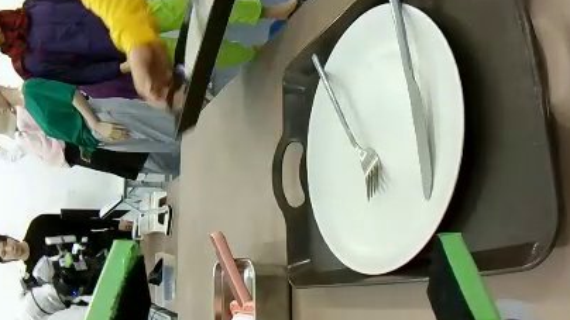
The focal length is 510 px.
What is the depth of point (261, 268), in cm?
63.8
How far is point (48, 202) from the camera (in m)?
3.93
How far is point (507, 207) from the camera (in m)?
0.35
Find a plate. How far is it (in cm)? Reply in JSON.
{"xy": [376, 234], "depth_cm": 46.8}
